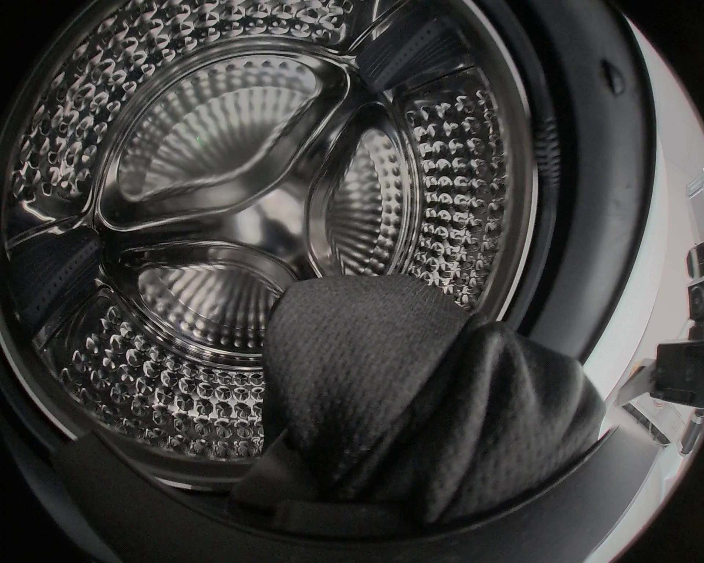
1. Say whether the drum at (220, 183) is located less than 10 cm from the camera that shot this. True or false?
False.
2. Am I right that the surface at (195, 185) is closer to the camera than the surface at (248, 290), or not? True or false?
True.
3. Of the surface at (253, 212) and the surface at (257, 296), which lies nearer to the camera?
The surface at (253, 212).
4. is the camera less than 47 cm away from the surface at (370, 119)
True or false?
True.
5. is the surface at (276, 129) more distant from the lens than the surface at (340, 267)
True or false?
False.
